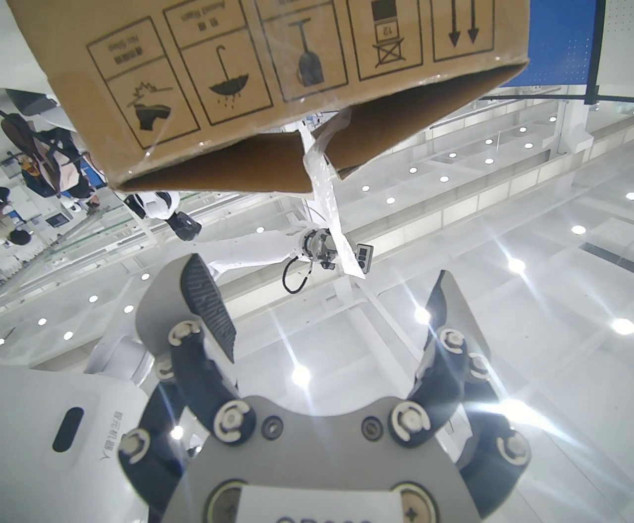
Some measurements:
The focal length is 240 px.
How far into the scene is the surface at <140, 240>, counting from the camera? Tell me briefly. Roughly 6680 millimeters from the viewpoint.
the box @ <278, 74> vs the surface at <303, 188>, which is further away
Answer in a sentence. The surface at <303, 188>, it's more distant.
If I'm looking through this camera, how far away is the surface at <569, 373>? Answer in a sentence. The depth is 3500 millimeters.
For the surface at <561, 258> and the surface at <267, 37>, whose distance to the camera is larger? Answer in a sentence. It's the surface at <561, 258>.
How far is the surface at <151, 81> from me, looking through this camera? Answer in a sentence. I'd estimate 101 millimeters.
